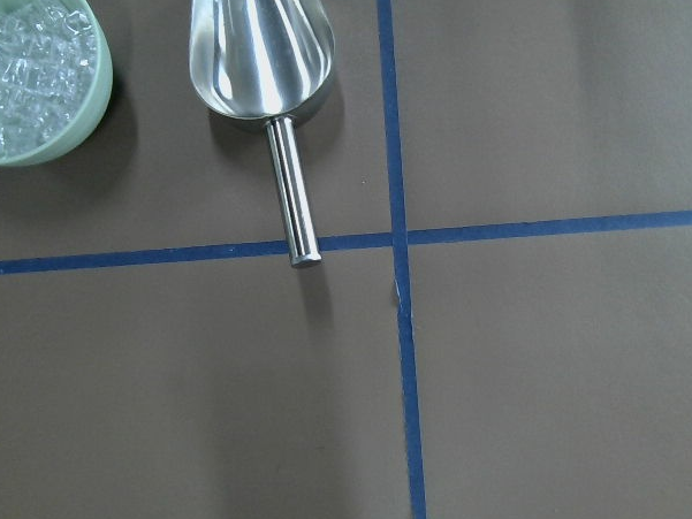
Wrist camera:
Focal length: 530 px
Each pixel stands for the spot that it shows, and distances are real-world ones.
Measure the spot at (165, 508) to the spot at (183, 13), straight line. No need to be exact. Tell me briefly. Best guess: 353 mm.
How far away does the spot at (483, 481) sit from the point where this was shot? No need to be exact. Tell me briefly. Estimated at 348 mm.
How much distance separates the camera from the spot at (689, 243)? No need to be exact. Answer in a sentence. I'd say 352 mm.
